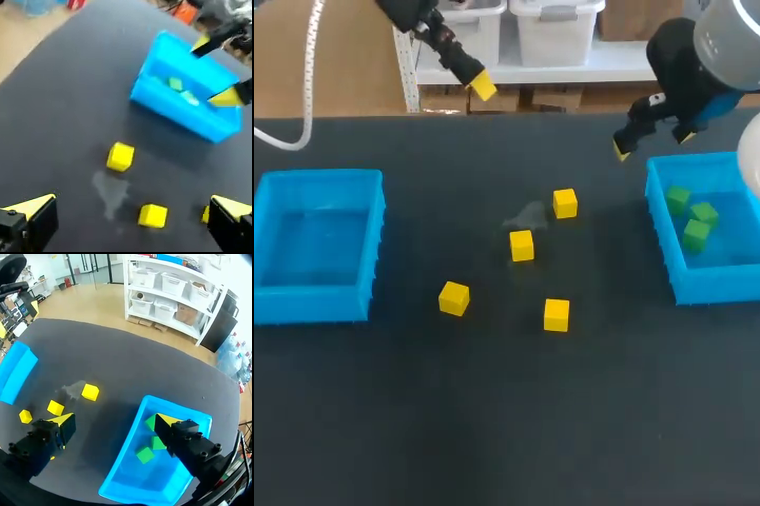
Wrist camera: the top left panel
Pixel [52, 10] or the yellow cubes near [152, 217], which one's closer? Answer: The yellow cubes near [152, 217].
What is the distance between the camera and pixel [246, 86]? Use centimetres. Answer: 22 centimetres.
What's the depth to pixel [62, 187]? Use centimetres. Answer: 29 centimetres.
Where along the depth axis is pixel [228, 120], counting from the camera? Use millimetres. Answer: 418 millimetres.
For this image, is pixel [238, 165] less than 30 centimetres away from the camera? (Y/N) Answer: N.
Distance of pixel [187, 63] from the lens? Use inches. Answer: 19 inches.
